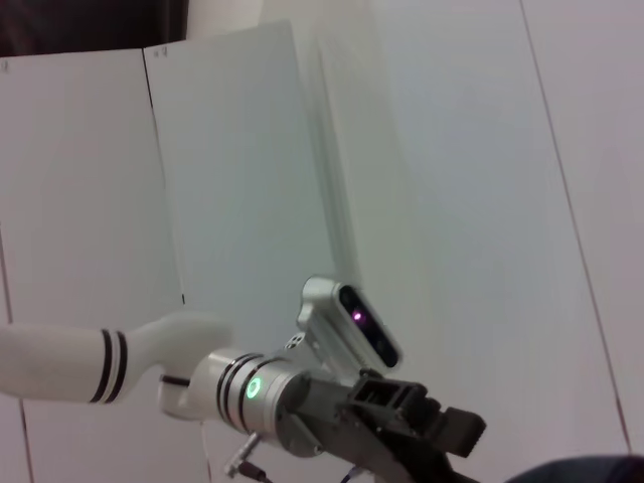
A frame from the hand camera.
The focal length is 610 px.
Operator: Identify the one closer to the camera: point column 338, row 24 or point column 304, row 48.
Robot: Point column 338, row 24
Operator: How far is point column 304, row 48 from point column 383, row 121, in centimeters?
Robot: About 56 centimeters
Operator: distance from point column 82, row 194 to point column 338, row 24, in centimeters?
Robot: About 71 centimeters
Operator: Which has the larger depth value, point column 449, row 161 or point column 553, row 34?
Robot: Point column 449, row 161
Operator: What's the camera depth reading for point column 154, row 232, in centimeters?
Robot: About 144 centimeters
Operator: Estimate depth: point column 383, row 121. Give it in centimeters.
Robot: About 113 centimeters
